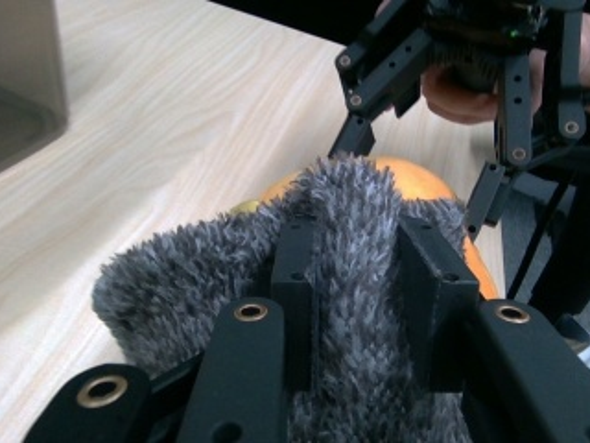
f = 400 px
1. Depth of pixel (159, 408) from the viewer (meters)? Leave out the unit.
0.065
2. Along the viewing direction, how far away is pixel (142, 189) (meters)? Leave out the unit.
0.266
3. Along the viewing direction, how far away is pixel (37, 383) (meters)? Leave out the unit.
0.178
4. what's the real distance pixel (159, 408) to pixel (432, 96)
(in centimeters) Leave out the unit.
22.1
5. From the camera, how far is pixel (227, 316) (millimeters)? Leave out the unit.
69
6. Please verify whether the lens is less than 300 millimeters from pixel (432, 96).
yes
